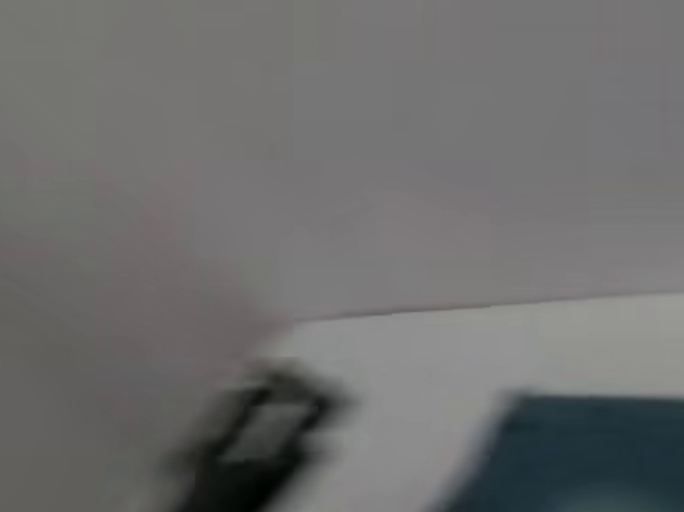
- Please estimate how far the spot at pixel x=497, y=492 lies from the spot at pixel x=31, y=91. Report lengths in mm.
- ~513 millimetres
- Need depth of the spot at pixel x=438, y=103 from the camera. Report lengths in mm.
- ~544 millimetres
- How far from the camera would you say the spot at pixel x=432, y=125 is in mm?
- ~563 millimetres
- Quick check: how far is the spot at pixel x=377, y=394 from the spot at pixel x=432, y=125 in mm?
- ~232 millimetres
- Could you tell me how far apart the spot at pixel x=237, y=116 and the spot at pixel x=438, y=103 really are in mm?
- ~180 millimetres
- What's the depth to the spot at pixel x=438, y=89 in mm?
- ~536 millimetres
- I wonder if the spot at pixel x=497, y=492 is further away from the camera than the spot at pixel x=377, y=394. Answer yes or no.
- No
